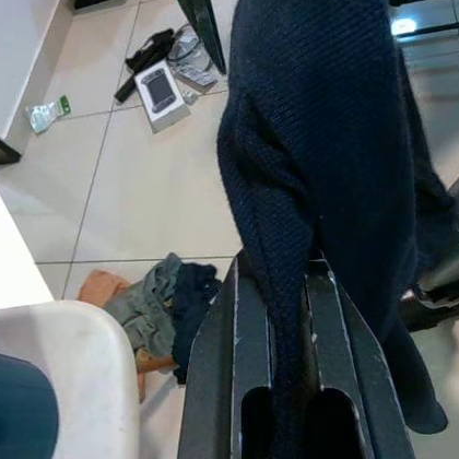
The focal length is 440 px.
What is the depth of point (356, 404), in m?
0.06
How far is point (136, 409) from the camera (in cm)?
65.9
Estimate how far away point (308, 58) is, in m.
0.08
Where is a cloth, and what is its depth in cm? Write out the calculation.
Pixel: (197, 283)
Endpoints: (175, 375), (202, 265)
Apparent span = √((202 − 175)² + (375 − 265)²) = 113 px
Actual span ≈ 25.2 cm
Distance = focal length × actual span / apparent span = 440 × 25.2 / 113 = 98.1 cm
